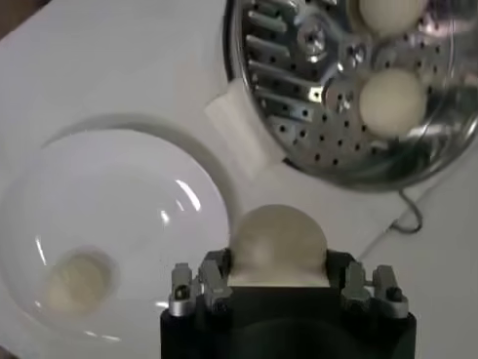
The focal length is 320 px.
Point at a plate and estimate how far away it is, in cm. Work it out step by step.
Pixel: (114, 197)
Opposite edges: (35, 318), (173, 145)
Size in pixels = √((173 - 35)² + (318 - 145)²) = 221 px
Real size ≈ 32.5 cm
Depth = focal length · real size / size in pixels = 320 · 32.5 / 221 = 47.1 cm
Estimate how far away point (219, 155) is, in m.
0.493
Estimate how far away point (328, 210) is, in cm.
56.0
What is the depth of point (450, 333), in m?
0.693
